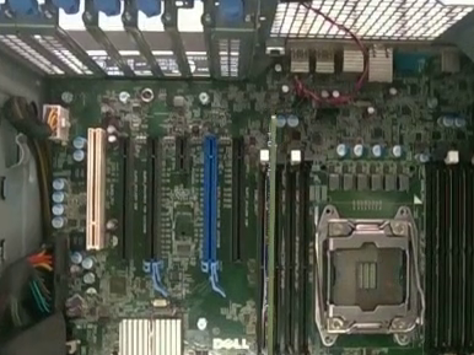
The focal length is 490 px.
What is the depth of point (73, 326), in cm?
35.2
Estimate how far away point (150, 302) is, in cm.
35.5
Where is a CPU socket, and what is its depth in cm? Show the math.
Pixel: (366, 275)
Edge pixels: (366, 219), (370, 333)
Apparent span = √((370 − 366)² + (333 − 219)²) = 114 px
True span ≈ 8.4 cm
Distance from the camera = focal length × true span ÷ apparent span = 490 × 8.4 ÷ 114 = 36.1 cm
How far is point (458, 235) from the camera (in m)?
0.360
